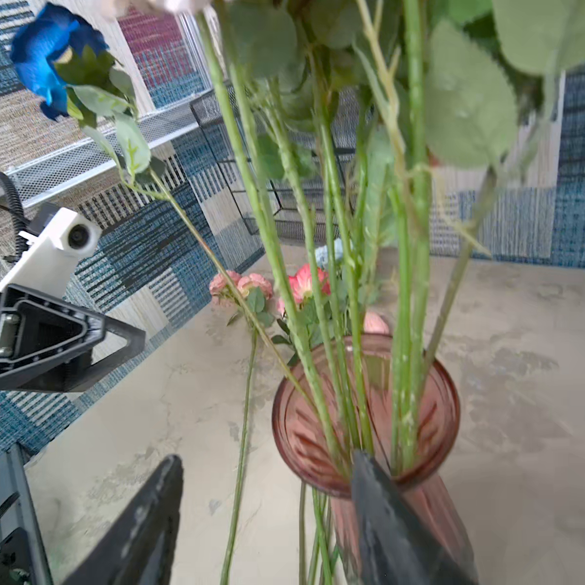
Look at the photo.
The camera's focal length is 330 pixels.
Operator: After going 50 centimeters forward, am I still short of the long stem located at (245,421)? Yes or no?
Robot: No
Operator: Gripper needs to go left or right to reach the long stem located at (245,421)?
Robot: Left
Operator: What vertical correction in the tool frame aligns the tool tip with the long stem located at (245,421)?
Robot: Down by 28.7 centimeters
